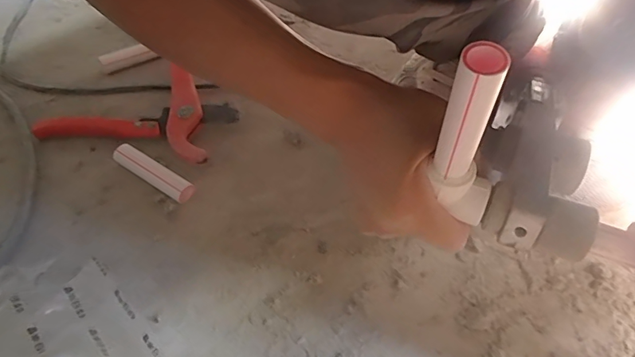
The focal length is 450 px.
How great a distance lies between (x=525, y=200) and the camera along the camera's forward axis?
25.4cm

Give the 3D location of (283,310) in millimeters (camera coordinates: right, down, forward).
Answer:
(-26, 104, 350)

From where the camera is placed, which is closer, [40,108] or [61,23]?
[40,108]

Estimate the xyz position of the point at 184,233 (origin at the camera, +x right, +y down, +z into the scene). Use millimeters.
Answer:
(-117, 48, 392)

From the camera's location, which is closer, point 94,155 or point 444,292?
point 444,292

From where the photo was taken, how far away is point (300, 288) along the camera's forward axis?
0.36 metres

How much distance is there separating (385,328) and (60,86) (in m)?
0.45

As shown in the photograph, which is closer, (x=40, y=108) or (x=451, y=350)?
(x=451, y=350)

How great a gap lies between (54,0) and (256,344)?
0.60 metres

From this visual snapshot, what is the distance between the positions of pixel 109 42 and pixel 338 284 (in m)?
0.43

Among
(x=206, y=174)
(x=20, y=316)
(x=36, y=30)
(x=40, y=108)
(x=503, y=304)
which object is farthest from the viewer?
(x=36, y=30)

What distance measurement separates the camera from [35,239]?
37.8 centimetres

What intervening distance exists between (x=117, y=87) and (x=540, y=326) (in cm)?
49.1

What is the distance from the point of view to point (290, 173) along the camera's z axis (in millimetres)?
440

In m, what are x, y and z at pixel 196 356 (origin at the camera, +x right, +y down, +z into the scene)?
(-0.088, 0.130, 0.325)

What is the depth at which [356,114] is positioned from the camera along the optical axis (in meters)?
0.29

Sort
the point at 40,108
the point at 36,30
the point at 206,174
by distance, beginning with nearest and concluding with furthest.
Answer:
the point at 206,174 → the point at 40,108 → the point at 36,30

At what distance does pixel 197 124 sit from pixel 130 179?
8.3 centimetres

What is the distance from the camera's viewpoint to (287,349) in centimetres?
33.1

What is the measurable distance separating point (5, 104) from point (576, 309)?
605 mm

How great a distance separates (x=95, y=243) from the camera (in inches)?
14.97

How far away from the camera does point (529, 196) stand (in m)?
0.26

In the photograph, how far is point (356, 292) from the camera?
0.36 m
